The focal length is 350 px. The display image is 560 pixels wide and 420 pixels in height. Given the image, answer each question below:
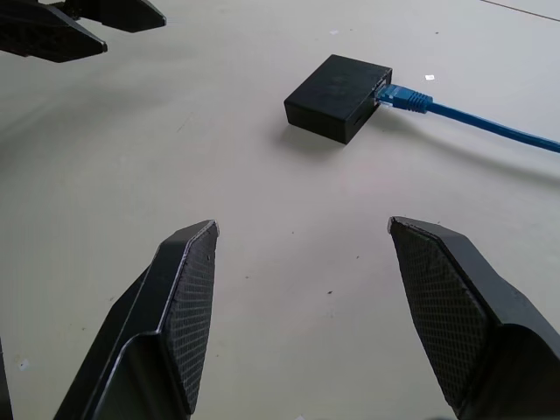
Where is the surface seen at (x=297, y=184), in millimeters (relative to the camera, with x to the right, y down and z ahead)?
(13, -15, 201)

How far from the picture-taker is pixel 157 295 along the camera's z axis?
64 mm

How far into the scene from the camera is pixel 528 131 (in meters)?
0.18

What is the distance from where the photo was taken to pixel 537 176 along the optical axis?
0.553ft

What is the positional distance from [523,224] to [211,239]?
0.14 meters

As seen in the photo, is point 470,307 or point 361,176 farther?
point 361,176

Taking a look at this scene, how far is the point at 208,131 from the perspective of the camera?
0.25 meters

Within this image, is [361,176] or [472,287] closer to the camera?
[472,287]

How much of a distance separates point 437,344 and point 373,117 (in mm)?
172

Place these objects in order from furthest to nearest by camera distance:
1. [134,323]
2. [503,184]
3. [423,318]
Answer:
[503,184] → [423,318] → [134,323]

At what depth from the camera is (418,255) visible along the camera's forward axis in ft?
0.28

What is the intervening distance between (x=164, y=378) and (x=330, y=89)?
0.19 metres

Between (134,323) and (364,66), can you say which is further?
(364,66)

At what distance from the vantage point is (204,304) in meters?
0.08

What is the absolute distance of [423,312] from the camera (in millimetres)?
81

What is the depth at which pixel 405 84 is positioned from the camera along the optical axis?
0.23m

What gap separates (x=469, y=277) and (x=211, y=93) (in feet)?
0.81

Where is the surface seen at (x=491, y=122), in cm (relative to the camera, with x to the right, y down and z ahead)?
(11.6, -4.7, 18.3)

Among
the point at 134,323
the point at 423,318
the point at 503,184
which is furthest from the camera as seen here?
the point at 503,184

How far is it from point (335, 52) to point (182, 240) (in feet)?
0.79

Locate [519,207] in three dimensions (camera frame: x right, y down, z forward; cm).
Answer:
(11.5, -0.1, 16.1)

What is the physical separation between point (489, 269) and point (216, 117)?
0.721 ft

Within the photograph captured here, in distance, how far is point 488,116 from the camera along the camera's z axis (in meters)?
0.20
